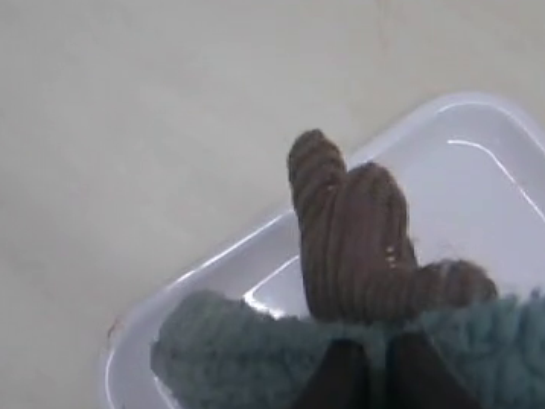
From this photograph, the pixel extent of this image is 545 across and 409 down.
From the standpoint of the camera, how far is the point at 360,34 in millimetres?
312

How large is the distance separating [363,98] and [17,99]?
0.140m

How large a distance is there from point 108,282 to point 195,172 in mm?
54

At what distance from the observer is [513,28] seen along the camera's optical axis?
1.001 ft

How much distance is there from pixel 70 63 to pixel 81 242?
76mm

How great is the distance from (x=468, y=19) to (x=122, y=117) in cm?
14.8

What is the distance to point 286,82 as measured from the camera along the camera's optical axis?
12.19 inches

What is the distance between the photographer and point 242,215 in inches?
11.71

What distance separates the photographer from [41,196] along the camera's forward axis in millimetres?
308

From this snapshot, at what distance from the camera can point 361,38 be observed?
0.311m

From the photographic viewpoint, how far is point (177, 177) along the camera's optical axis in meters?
0.304

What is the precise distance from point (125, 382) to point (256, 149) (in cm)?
10.2

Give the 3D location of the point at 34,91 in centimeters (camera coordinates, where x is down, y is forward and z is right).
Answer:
(-4.6, 32.0, -9.6)

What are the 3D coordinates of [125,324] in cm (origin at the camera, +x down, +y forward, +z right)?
(4.6, 29.1, -5.5)

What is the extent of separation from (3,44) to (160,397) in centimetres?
16.0

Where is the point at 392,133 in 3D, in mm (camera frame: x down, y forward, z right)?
(-29, 299, 48)

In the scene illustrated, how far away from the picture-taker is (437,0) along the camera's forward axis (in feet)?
1.023

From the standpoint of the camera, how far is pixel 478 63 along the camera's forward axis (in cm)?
30.3
